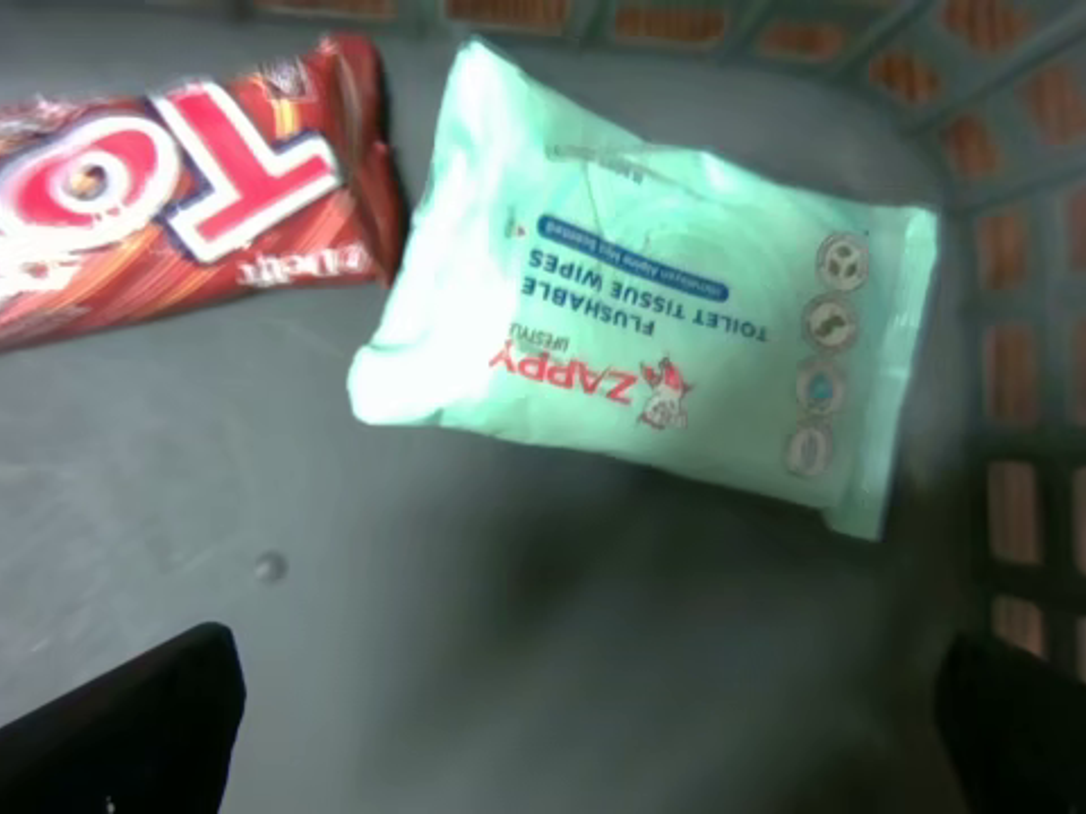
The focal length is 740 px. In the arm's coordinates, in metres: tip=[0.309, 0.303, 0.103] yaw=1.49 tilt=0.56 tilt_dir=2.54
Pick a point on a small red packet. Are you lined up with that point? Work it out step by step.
Small red packet: pixel (64, 218)
Going straight down, the gripper lands at: (470, 551)
Gap right in the picture ~ -0.085 m
Gap up in the picture ~ 0.070 m
Picture right, in the arm's axes = (cos(yaw), sin(yaw)) = (cos(1.49), sin(1.49)) = (0.081, 0.997)
Picture up, in the arm's axes = (-sin(yaw), cos(yaw)) = (-0.997, 0.081)
Move = gap right * picture right + gap up * picture up = -0.085 * (0.081, 0.997) + 0.070 * (-0.997, 0.081) = (-0.077, -0.079) m
New position = tip + move = (0.309, 0.303) + (-0.077, -0.079) = (0.232, 0.224) m
Length of the move = sqrt((-0.077)**2 + (-0.079)**2) = 0.110 m
Lined up (within 0.02 m)? 0.110 >= 0.02, so no
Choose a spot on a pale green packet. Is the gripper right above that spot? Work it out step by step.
Pale green packet: pixel (652, 313)
Going straight down, the gripper lands at: (470, 551)
Gap right in the picture ~ 0.039 m
Gap up in the picture ~ 0.058 m
Picture right, in the arm's axes = (cos(yaw), sin(yaw)) = (cos(1.49), sin(1.49)) = (0.081, 0.997)
Picture up, in the arm's axes = (-sin(yaw), cos(yaw)) = (-0.997, 0.081)
Move = gap right * picture right + gap up * picture up = 0.039 * (0.081, 0.997) + 0.058 * (-0.997, 0.081) = (-0.055, 0.044) m
New position = tip + move = (0.309, 0.303) + (-0.055, 0.044) = (0.254, 0.347) m
Length of the move = sqrt((-0.055)**2 + 0.044**2) = 0.070 m
Lined up (within 0.02 m)? 0.070 >= 0.02, so no
